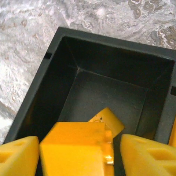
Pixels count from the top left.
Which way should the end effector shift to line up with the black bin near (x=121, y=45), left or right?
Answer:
right
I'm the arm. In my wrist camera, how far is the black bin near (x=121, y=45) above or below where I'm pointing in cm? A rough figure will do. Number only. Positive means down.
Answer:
-5
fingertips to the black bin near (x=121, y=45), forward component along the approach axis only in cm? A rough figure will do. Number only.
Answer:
6
